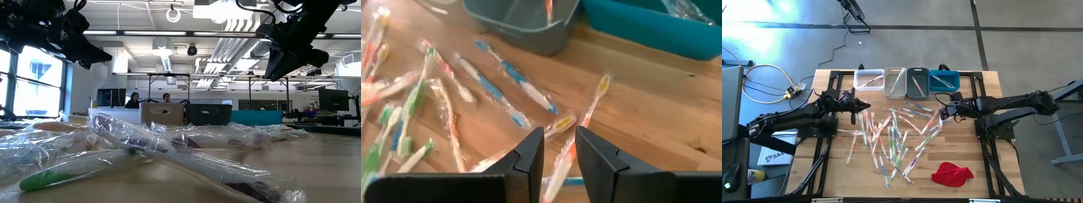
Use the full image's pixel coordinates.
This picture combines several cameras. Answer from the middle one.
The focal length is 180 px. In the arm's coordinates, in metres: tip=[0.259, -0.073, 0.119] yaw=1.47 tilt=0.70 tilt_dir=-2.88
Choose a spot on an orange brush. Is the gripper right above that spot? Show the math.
Orange brush: at (566, 159)
Spot straight below the gripper: (583, 143)
Offset right in the image: about -0.019 m
Offset up in the image: about -0.018 m
Image right, in the arm's axes = (cos(yaw), sin(yaw)) = (cos(1.47), sin(1.47)) = (0.101, 0.995)
Image up, in the arm's axes = (-sin(yaw), cos(yaw)) = (-0.995, 0.101)
Move = offset right * image right + offset up * image up = -0.019 * (0.101, 0.995) + (-0.018) * (-0.995, 0.101) = (0.016, -0.021) m
Target = tip + move = (0.259, -0.073) + (0.016, -0.021) = (0.275, -0.094) m
Distance to move = sqrt(0.016^2 + (-0.021)^2) = 0.026 m
Lined up (within 0.02 m)? 0.026 >= 0.02, so no
